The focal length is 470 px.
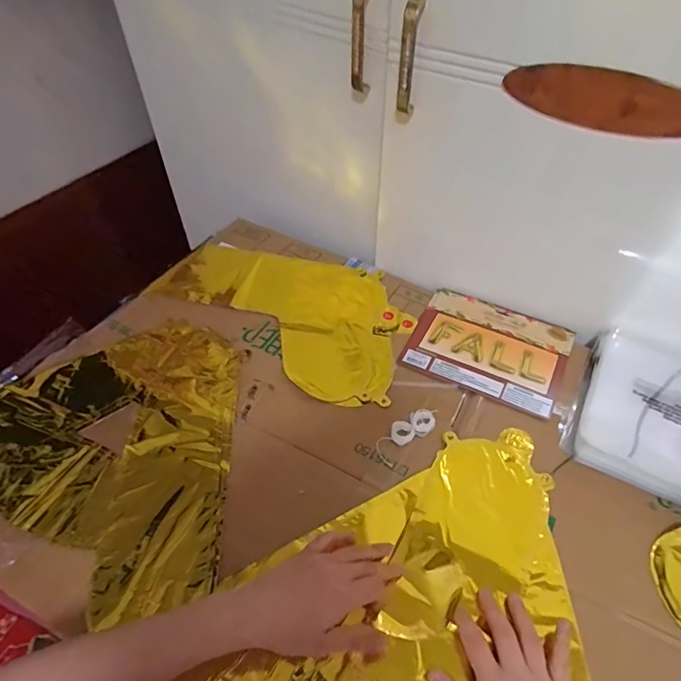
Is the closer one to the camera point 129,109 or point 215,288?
point 215,288

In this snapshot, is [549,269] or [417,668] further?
[549,269]

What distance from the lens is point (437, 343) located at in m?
0.62

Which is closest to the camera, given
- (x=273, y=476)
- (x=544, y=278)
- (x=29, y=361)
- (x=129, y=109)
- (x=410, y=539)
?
(x=410, y=539)

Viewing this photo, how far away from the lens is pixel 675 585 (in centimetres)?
39.7

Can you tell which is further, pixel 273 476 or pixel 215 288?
pixel 215 288

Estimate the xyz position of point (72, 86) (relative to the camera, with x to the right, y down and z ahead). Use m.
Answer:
(-0.500, -0.469, 0.977)

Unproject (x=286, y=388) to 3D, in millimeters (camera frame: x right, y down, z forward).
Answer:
(-64, 62, 567)

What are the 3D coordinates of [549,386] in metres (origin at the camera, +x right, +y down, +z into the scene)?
(0.262, 0.059, 0.566)

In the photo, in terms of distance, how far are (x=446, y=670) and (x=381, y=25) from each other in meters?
0.66

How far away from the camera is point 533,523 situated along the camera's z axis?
44.1 cm

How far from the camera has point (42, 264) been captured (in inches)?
35.81

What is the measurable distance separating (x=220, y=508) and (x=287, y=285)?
344 millimetres

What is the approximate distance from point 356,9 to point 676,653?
0.70 meters

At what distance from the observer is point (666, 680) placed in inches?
13.84

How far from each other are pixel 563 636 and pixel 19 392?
63.3 centimetres

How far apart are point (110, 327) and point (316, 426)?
1.062 feet

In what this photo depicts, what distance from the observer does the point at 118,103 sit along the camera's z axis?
110.1cm

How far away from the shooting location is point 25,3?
0.84 meters

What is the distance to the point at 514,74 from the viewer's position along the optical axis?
0.50 m

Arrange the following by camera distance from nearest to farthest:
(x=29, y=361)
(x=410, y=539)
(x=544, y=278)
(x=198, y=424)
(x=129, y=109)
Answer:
1. (x=410, y=539)
2. (x=198, y=424)
3. (x=29, y=361)
4. (x=544, y=278)
5. (x=129, y=109)

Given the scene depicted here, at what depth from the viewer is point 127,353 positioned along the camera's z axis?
23.82 inches

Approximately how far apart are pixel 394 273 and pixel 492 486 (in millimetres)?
376
